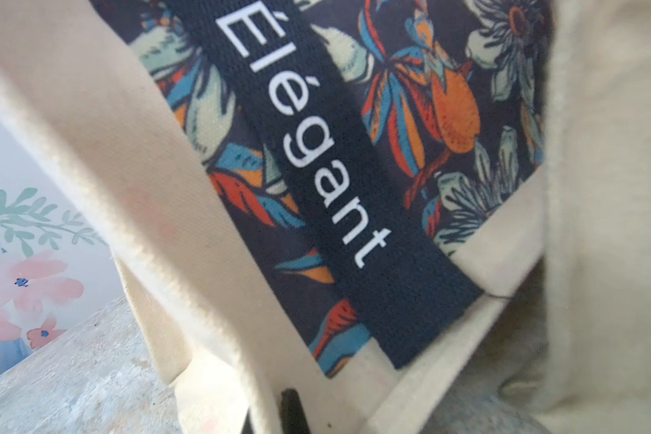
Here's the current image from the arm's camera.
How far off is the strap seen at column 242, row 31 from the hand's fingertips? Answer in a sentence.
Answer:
It's 114mm.
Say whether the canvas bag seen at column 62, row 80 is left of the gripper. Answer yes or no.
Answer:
Yes.
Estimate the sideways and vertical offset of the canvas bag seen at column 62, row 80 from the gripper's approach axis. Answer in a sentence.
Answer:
You'd move 57mm to the left and 85mm up.
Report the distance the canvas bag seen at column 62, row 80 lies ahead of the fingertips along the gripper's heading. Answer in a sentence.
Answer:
The canvas bag seen at column 62, row 80 is 21mm ahead.
